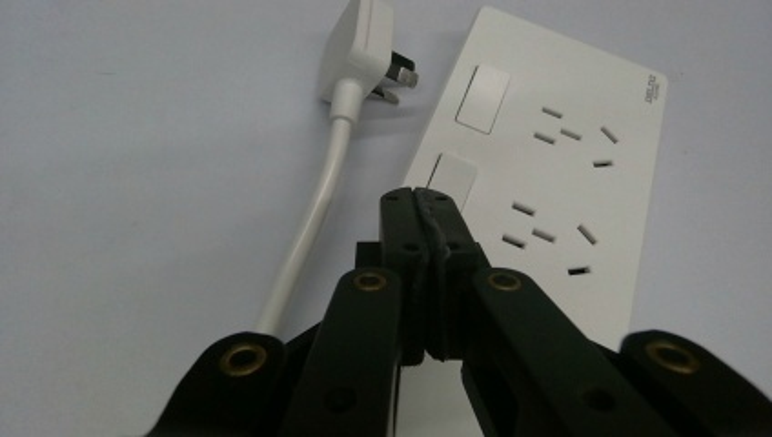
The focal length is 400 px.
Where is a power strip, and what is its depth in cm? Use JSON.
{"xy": [565, 182], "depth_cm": 14.1}
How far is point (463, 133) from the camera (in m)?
0.14
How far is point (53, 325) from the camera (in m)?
0.13
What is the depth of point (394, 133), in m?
0.17
